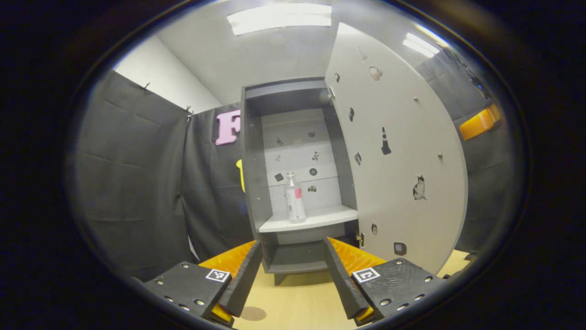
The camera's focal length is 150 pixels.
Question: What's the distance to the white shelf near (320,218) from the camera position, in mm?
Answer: 508 millimeters from the camera.

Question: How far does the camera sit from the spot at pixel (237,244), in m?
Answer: I'd estimate 0.88 meters.

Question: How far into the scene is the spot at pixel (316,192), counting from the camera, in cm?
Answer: Estimated at 73 centimeters.

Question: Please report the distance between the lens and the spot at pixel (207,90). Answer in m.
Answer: Depth: 2.19 meters.

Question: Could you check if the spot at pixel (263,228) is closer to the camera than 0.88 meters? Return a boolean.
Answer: true

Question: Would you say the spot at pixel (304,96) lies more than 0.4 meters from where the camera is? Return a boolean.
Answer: true

